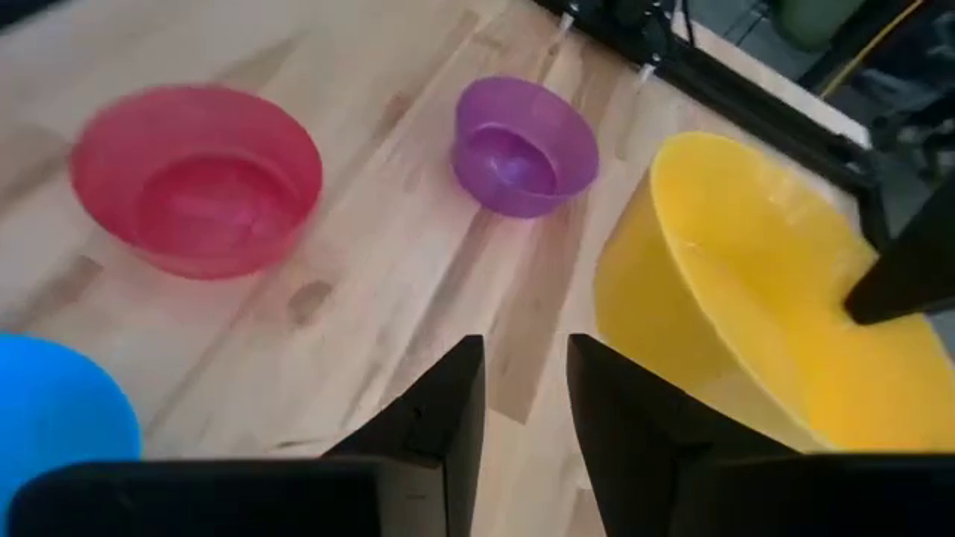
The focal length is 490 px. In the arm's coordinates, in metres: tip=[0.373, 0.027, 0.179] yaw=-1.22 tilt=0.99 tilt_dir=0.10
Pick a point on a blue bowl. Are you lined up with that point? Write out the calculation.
Blue bowl: at (67, 416)
Going straight down, the gripper lands at: (383, 489)
Offset right in the picture: about -0.146 m
Offset up in the picture: about 0.018 m
Picture right, in the arm's axes = (cos(yaw), sin(yaw)) = (cos(-1.22), sin(-1.22)) = (0.344, -0.939)
Picture up, in the arm's axes = (-sin(yaw), cos(yaw)) = (0.939, 0.344)
Move = offset right * picture right + offset up * picture up = -0.146 * (0.344, -0.939) + 0.018 * (0.939, 0.344) = (-0.033, 0.143) m
New position = tip + move = (0.373, 0.027) + (-0.033, 0.143) = (0.340, 0.170) m
Length of the move = sqrt((-0.033)^2 + 0.143^2) = 0.147 m
Lined up (within 0.02 m)? 0.147 >= 0.02, so no
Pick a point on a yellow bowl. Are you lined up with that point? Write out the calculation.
Yellow bowl: at (734, 261)
Going straight down, the gripper lands at: (383, 489)
Offset right in the picture: about 0.104 m
Offset up in the picture: about 0.067 m
Picture right, in the arm's axes = (cos(yaw), sin(yaw)) = (cos(-1.22), sin(-1.22)) = (0.344, -0.939)
Picture up, in the arm's axes = (-sin(yaw), cos(yaw)) = (0.939, 0.344)
Move = offset right * picture right + offset up * picture up = 0.104 * (0.344, -0.939) + 0.067 * (0.939, 0.344) = (0.099, -0.075) m
New position = tip + move = (0.373, 0.027) + (0.099, -0.075) = (0.472, -0.048) m
Length of the move = sqrt(0.099^2 + (-0.075)^2) = 0.124 m
Lined up (within 0.02 m)? 0.124 >= 0.02, so no
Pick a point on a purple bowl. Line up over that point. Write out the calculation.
Purple bowl: at (525, 157)
Going straight down, the gripper lands at: (383, 489)
Offset right in the picture: about 0.086 m
Offset up in the picture: about 0.266 m
Picture right, in the arm's axes = (cos(yaw), sin(yaw)) = (cos(-1.22), sin(-1.22)) = (0.344, -0.939)
Picture up, in the arm's axes = (-sin(yaw), cos(yaw)) = (0.939, 0.344)
Move = offset right * picture right + offset up * picture up = 0.086 * (0.344, -0.939) + 0.266 * (0.939, 0.344) = (0.279, 0.011) m
New position = tip + move = (0.373, 0.027) + (0.279, 0.011) = (0.652, 0.038) m
Length of the move = sqrt(0.279^2 + 0.011^2) = 0.279 m
Lined up before moving (within 0.02 m)? 0.279 >= 0.02, so no
